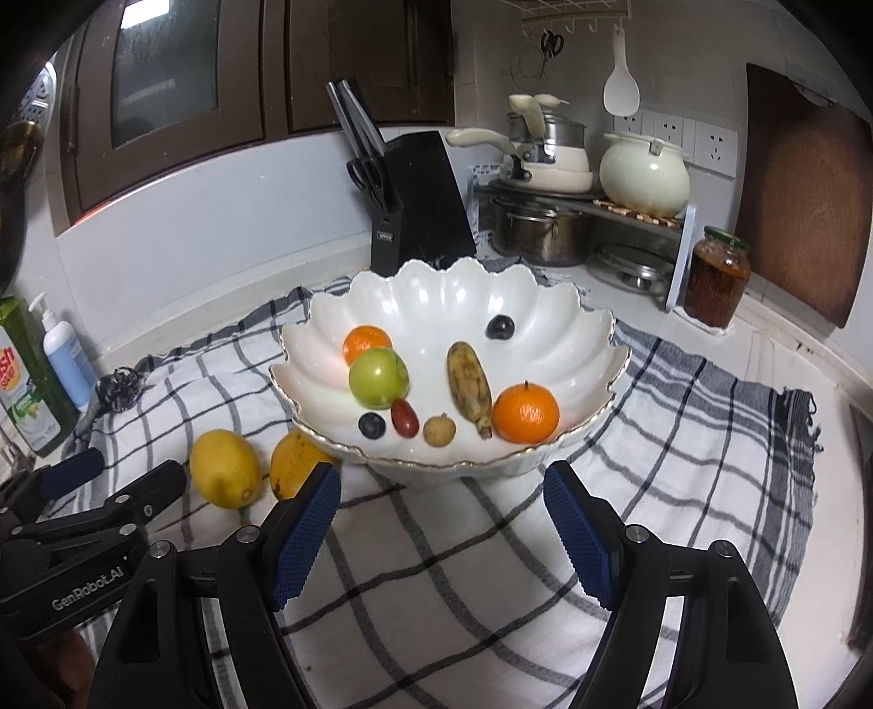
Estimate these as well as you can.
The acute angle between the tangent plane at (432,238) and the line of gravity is 2 deg.
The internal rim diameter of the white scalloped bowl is 27 cm.
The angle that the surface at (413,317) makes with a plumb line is 49 deg.
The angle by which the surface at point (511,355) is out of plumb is 80 deg.
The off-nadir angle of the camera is 55 deg.
